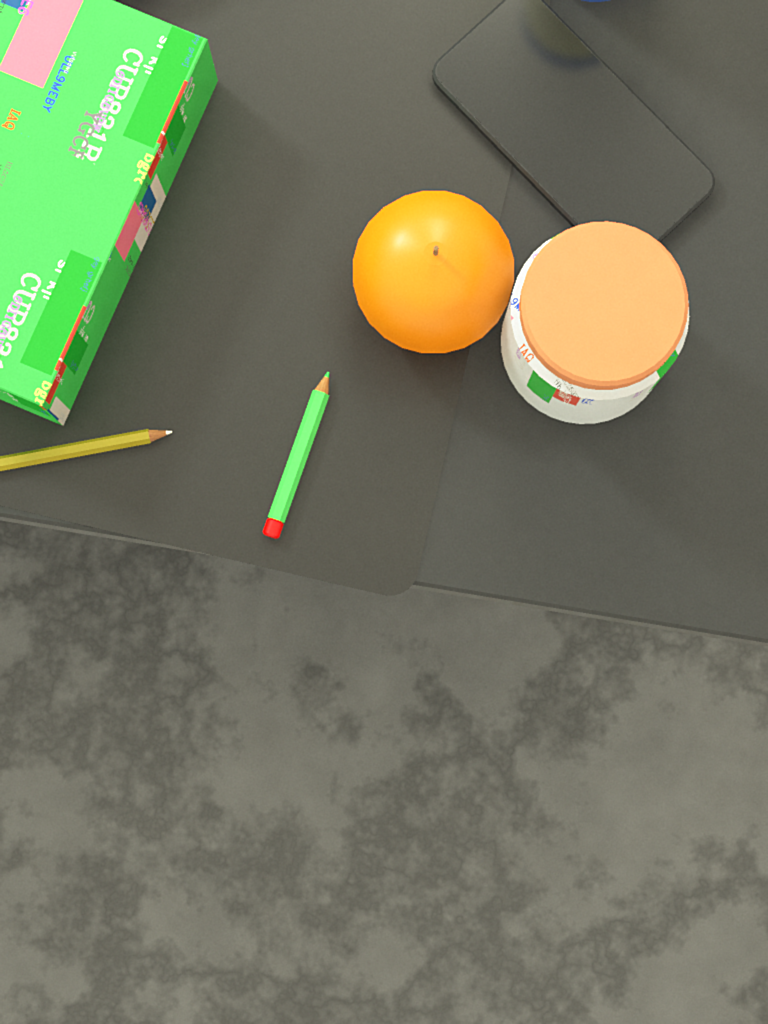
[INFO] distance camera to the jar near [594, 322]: 33.4 in.
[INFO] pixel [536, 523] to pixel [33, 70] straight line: 13.5 in.
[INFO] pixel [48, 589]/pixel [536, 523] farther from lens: Pixel [48, 589].
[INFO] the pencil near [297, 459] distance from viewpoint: 36.5 in.
